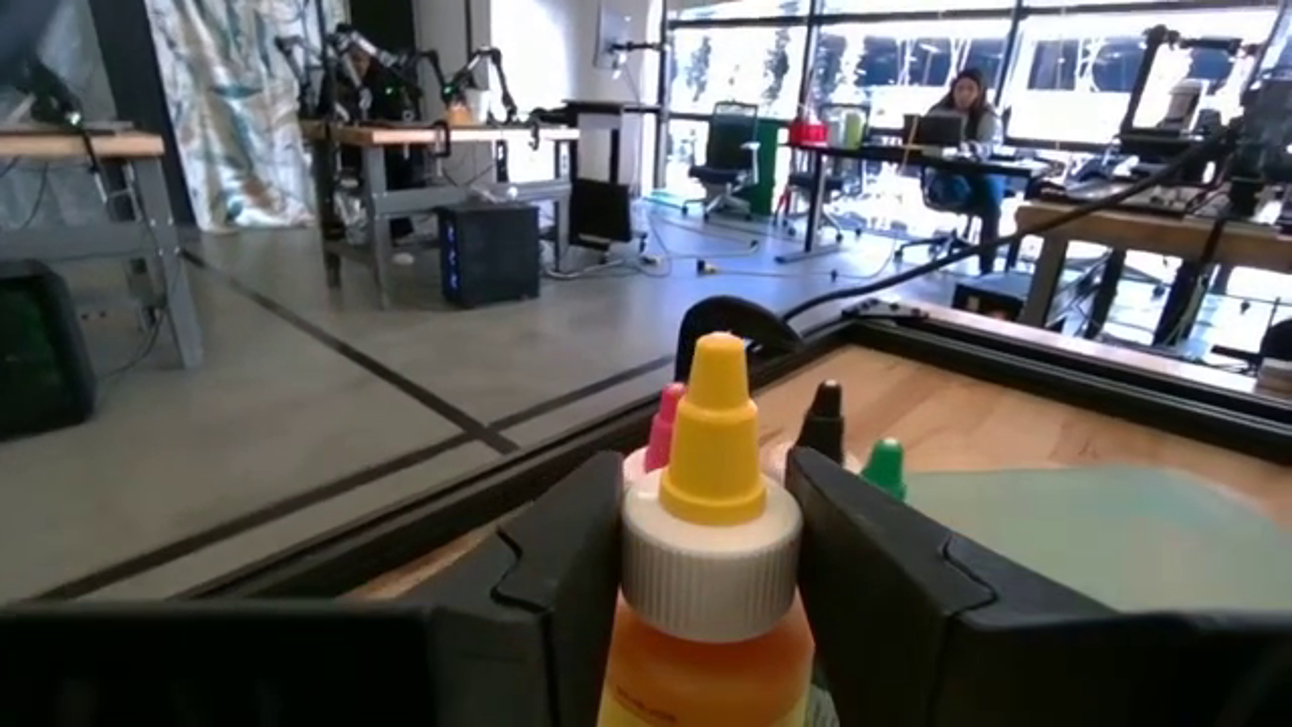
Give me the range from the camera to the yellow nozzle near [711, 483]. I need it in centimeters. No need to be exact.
9 cm.
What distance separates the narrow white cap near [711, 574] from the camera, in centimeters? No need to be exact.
8 cm.
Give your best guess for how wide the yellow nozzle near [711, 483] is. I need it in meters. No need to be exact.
0.01 m.
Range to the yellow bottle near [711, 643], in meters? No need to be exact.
0.09 m.
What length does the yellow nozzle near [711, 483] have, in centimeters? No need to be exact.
3 cm.
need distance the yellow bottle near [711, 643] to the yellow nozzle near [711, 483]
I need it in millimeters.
21 mm.
